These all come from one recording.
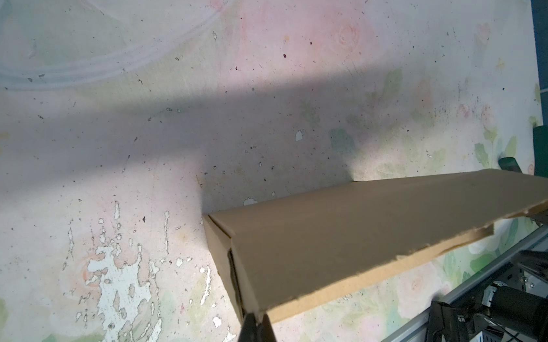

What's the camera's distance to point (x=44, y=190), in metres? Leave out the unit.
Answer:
0.177
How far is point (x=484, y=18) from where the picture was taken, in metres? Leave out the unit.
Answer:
0.430
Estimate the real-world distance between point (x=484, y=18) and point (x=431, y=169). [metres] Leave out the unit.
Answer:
0.261
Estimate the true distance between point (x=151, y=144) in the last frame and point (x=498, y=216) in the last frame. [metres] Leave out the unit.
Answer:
0.267
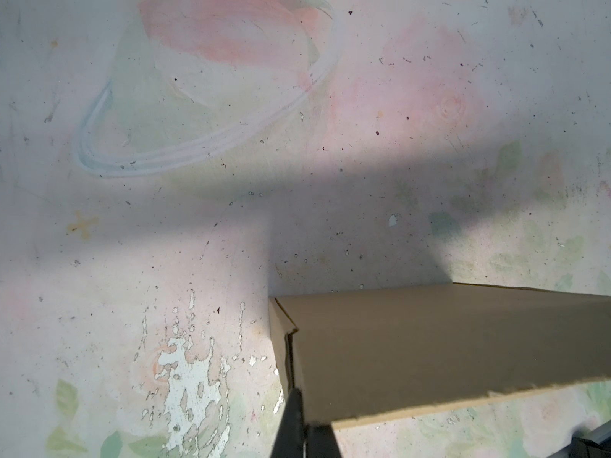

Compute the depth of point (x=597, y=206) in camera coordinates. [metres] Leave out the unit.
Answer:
0.341
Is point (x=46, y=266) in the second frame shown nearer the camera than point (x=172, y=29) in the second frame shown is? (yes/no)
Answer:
yes
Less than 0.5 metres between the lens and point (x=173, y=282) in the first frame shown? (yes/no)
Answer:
yes
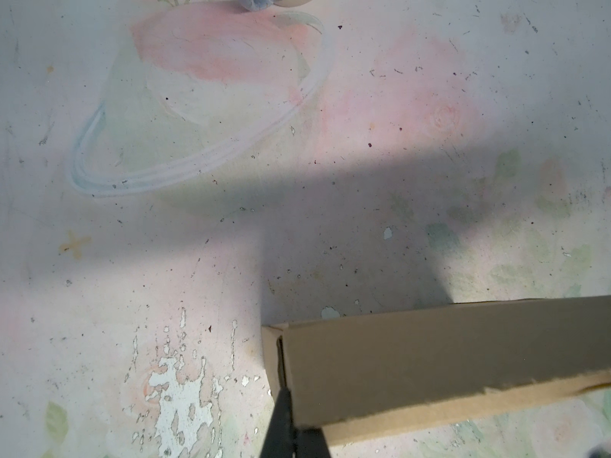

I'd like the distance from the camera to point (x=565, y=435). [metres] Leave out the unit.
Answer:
0.292
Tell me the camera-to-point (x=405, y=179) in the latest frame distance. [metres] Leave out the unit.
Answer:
0.287
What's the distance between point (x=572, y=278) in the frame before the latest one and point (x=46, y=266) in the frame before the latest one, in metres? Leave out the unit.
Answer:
0.563
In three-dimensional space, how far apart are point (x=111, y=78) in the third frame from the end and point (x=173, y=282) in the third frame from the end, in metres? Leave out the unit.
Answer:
0.197
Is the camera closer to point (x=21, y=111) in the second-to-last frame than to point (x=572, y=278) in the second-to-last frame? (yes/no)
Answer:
yes
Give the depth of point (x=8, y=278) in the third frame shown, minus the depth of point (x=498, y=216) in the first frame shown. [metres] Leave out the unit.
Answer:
0.061
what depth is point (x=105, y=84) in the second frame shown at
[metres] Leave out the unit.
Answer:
0.234
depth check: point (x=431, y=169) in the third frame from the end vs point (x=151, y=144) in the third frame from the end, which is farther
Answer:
point (x=431, y=169) in the third frame from the end
